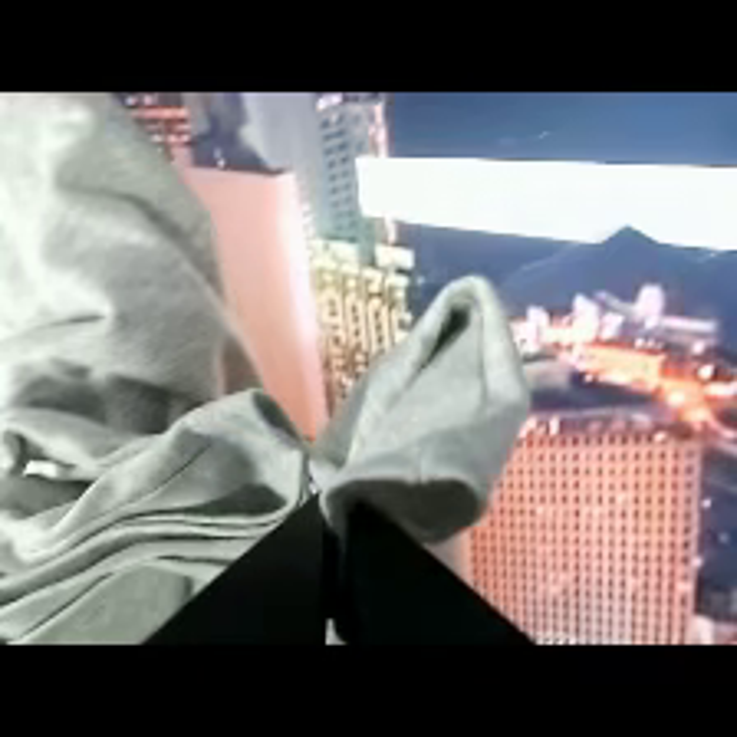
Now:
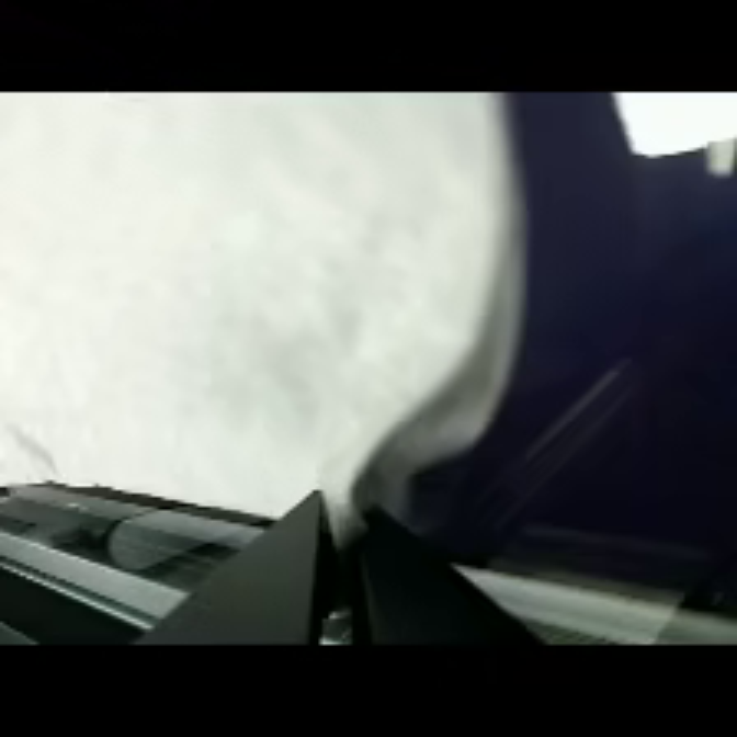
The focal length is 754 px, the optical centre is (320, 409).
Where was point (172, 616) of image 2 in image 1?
on the gripper
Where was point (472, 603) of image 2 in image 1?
on the gripper
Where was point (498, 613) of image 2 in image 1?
on the gripper
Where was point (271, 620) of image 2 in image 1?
on the gripper
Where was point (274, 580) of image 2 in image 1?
on the gripper
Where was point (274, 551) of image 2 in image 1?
on the gripper
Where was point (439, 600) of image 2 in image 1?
on the gripper
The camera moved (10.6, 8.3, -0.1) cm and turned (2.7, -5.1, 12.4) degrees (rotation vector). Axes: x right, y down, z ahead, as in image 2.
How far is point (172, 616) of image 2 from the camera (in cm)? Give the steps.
Same point in image 1: it moves with the camera, so can't triangulate
Estimated depth ≈ 12.8 cm
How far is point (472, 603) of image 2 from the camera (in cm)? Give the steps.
Same point in image 1: it moves with the camera, so can't triangulate
Estimated depth ≈ 14.0 cm
